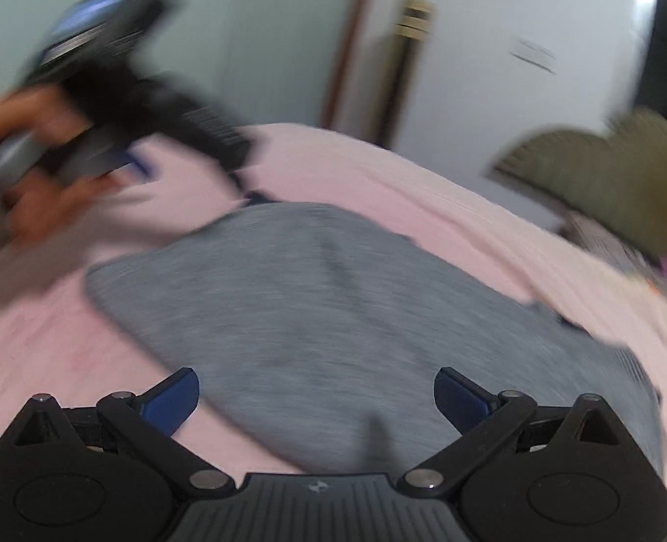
### Which one's nearer, the point at (47, 285) or the point at (101, 13)?
The point at (101, 13).

### How far is the point at (101, 13) to the point at (544, 377)?
About 35.8 cm.

### Kindly provide the distance between the point at (511, 489) and the point at (47, 285).
About 26.2 cm.

